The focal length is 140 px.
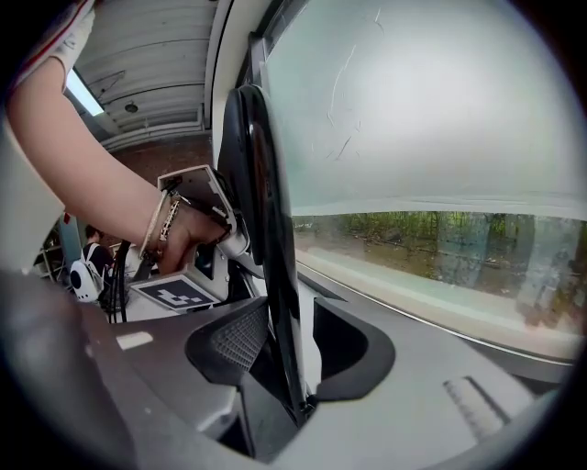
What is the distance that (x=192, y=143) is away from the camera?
2022mm

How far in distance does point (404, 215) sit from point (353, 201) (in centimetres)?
17.4

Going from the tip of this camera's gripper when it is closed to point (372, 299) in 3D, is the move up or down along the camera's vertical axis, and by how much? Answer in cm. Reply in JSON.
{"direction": "down", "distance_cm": 19.9}

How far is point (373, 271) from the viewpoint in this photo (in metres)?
0.457

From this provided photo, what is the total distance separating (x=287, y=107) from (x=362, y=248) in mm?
815

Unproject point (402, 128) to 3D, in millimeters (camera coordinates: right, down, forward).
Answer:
(285, -263, 251)

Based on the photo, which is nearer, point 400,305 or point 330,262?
point 400,305

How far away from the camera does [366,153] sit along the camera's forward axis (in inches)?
14.32

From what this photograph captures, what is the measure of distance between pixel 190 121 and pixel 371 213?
10.685 ft

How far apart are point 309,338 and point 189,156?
3090 millimetres

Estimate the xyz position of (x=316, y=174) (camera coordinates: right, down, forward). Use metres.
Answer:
(0.112, -0.248, 0.580)

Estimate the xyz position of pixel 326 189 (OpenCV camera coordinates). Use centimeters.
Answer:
(14.7, -17.3, 55.1)

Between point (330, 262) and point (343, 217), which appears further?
point (330, 262)

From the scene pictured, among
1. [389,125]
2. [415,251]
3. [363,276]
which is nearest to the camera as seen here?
[389,125]

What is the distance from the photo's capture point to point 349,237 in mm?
529

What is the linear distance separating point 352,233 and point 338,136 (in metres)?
0.367

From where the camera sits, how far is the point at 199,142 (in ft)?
6.848

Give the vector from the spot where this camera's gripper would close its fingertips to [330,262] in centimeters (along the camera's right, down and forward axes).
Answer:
(20.1, 10.4, 55.5)

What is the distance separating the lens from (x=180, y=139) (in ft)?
6.202

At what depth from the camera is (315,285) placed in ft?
2.119

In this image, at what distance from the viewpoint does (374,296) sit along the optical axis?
1.488 feet

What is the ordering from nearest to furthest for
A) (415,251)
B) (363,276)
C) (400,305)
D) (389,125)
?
(389,125) < (415,251) < (400,305) < (363,276)

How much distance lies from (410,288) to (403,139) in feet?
1.421

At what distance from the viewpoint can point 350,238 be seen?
1.725ft

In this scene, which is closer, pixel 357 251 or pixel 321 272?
pixel 357 251

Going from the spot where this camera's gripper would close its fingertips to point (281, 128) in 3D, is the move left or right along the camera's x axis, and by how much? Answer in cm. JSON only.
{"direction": "left", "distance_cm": 5.6}

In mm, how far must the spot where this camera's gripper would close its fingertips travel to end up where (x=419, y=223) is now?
406
